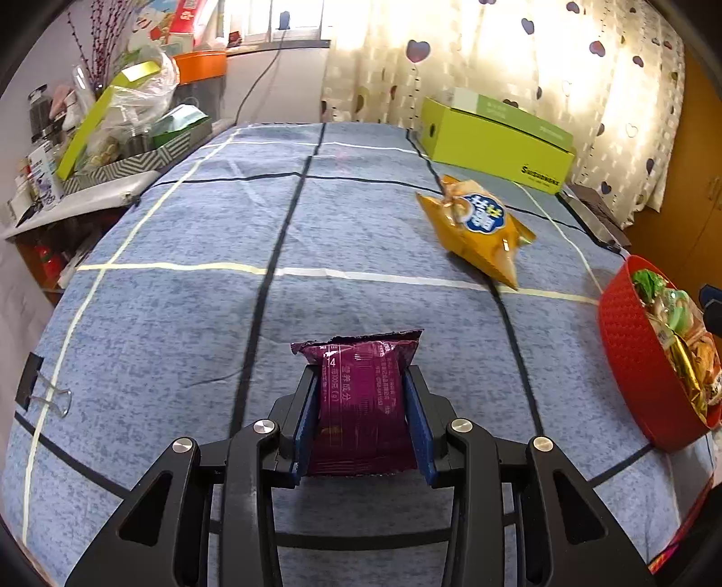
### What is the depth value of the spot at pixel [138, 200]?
around 9.5 in

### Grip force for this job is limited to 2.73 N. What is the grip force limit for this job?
2.73 N

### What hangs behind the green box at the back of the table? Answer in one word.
Curtain

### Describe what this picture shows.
A black two-fingered gripper holds a small purple packet over a blue table marked with dark and pale lines, with a yellow packet, a green box and a red container further away.

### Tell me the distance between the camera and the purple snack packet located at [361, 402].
around 3.8 in

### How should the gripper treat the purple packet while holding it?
Squeeze it only lightly so the contents are not crushed.

